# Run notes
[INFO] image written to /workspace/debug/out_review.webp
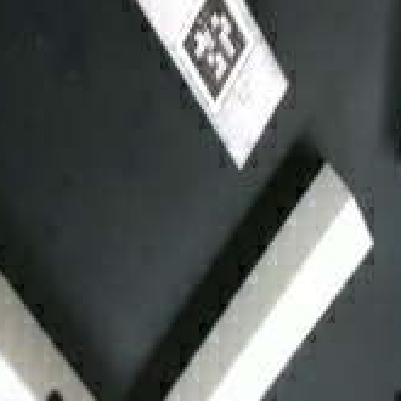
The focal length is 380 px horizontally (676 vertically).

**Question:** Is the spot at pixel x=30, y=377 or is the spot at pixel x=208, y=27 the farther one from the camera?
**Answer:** The spot at pixel x=30, y=377

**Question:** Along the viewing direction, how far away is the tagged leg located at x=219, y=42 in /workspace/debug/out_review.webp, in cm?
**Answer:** 16.2 cm

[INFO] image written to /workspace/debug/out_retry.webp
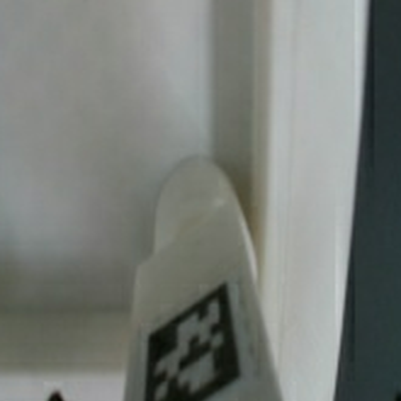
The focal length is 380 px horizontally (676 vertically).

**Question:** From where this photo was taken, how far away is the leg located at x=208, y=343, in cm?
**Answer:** 8.1 cm

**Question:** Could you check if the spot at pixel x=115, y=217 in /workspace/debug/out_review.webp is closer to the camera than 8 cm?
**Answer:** No

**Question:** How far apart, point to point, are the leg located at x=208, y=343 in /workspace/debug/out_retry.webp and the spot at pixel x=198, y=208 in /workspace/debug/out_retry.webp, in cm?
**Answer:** 4.0 cm

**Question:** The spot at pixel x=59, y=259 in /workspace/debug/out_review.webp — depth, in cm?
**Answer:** 20.3 cm

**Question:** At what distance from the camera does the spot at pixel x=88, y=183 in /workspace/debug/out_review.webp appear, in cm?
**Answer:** 19.7 cm

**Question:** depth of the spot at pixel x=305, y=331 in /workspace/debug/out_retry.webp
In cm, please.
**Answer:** 12.8 cm

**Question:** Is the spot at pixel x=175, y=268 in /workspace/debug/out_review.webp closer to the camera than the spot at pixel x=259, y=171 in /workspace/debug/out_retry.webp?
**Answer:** No

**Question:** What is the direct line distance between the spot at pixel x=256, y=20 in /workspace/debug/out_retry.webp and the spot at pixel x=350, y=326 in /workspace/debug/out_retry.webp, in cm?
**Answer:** 8.4 cm

